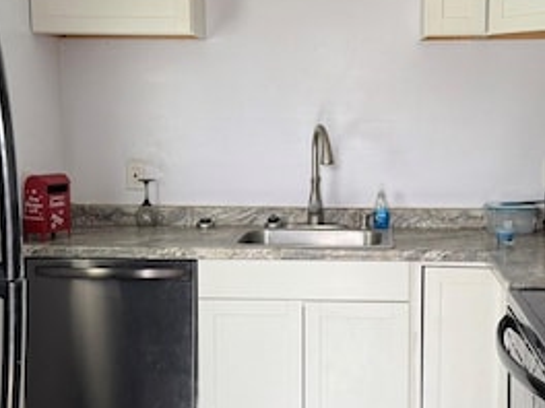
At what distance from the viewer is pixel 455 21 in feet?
9.99

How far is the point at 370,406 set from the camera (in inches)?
117

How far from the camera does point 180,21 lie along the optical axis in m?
3.15

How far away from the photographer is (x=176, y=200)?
3508 mm

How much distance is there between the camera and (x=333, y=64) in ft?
11.2

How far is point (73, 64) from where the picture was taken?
3487mm

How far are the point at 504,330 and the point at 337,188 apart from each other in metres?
1.44

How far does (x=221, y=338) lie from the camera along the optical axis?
298 cm

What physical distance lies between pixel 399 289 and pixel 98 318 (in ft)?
3.24

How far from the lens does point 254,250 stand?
117 inches

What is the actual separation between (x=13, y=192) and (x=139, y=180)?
2307 mm

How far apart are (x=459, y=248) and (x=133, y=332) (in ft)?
3.61

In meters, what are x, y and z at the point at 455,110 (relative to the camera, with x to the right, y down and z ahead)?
(0.69, -0.35, 3.36)

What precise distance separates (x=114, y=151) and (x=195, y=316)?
85 centimetres

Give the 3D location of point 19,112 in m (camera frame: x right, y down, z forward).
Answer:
(-0.86, -0.31, 3.13)

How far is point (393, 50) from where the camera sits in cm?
337

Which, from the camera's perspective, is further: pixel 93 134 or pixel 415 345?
pixel 93 134

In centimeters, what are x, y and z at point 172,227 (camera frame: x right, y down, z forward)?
(-38, 9, 346)

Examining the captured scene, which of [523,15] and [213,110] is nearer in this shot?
[523,15]

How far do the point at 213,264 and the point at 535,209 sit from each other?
3.90 feet
